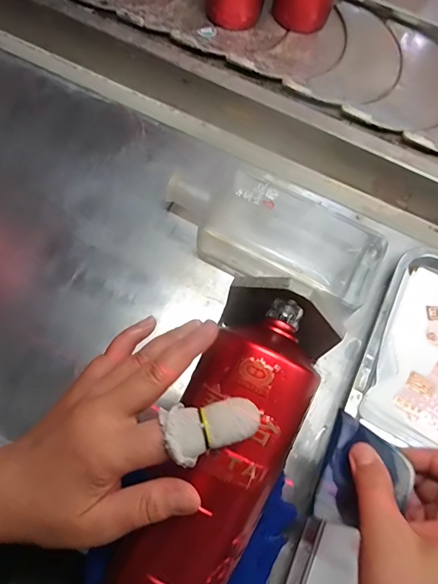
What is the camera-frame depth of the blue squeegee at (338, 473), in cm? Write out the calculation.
Edge pixels: (356, 420), (329, 524)
Actual span across the line of sight ≈ 7.3 cm
Span in the image = sqrt((356 - 329)^2 + (524 - 420)^2) = 107 px
Focal length ≈ 410 px
Distance from the camera = focal length * actual span / span in the image = 410 * 7.3 / 107 = 28.0 cm
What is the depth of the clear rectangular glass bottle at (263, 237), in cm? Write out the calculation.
Edge pixels: (167, 186), (375, 277)
Actual span across the line of sight ≈ 23.5 cm
Span in the image = sqrt((375 - 167)^2 + (277 - 186)^2) = 227 px
Distance from the camera = focal length * actual span / span in the image = 410 * 23.5 / 227 = 42.4 cm
